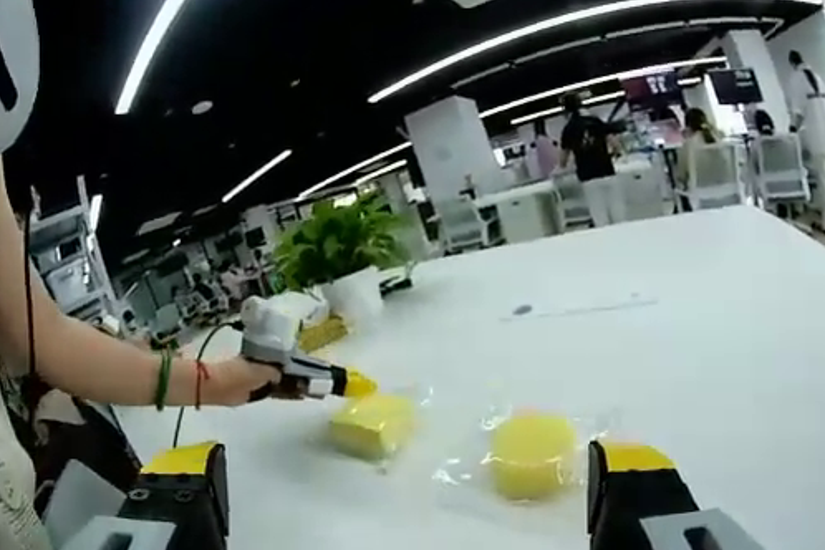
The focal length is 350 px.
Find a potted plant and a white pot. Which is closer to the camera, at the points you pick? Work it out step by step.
Potted plant: at (335, 250), depth ≈ 78.6 cm
White pot: at (355, 299), depth ≈ 86.9 cm
Compare the depths: 78.6 < 86.9
Closer: potted plant
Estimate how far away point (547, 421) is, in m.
0.278
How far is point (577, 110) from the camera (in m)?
2.339
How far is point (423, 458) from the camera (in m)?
0.344
